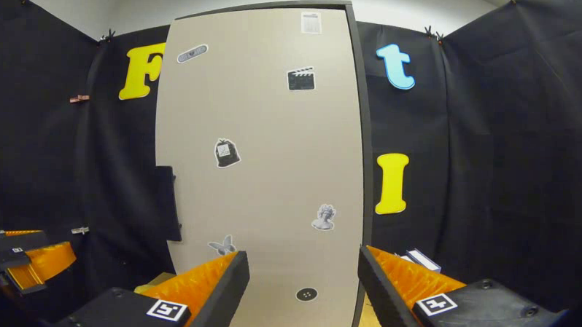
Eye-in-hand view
- Between the door located at [265, 170] and the spot at pixel [145, 200], which is nearer the lens?
= door located at [265, 170]
- Distance between the door located at [265, 170] and the spot at pixel [145, 200] please
Answer in inches. Leave out the unit.
= 30.5
- Guess how far the handle located at [165, 203] is from the lens. Answer in inches. Leave out the unit.
= 15.4
